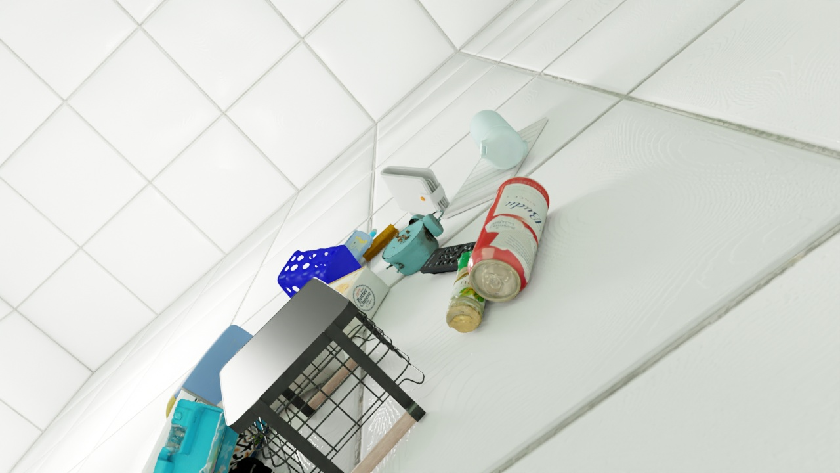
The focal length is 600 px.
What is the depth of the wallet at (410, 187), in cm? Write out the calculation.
Opposite edges: (381, 170), (447, 206)
Actual size across the line of sight ≈ 13.3 cm
Size in pixels = √((447 - 381)² + (206 - 170)²) = 75 px
Distance from the camera = focal length · actual size / size in pixels = 600 · 13.3 / 75 = 106.4 cm
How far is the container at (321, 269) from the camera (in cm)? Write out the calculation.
Opposite edges: (277, 282), (352, 254)
Actual size across the line of sight ≈ 14.2 cm
Size in pixels = √((352 - 277)² + (282 - 254)²) = 80 px
Distance from the camera = focal length · actual size / size in pixels = 600 · 14.2 / 80 = 106.5 cm
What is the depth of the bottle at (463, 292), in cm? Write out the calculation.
Opposite edges: (471, 251), (453, 328)
Actual size across the line of sight ≈ 9.0 cm
Size in pixels = √((471 - 453)² + (328 - 251)²) = 79 px
Distance from the camera = focal length · actual size / size in pixels = 600 · 9.0 / 79 = 68.4 cm
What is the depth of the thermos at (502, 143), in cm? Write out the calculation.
Opposite edges: (472, 116), (519, 164)
Actual size across the line of sight ≈ 11.2 cm
Size in pixels = √((519 - 472)² + (164 - 116)²) = 67 px
Distance from the camera = focal length · actual size / size in pixels = 600 · 11.2 / 67 = 100.3 cm
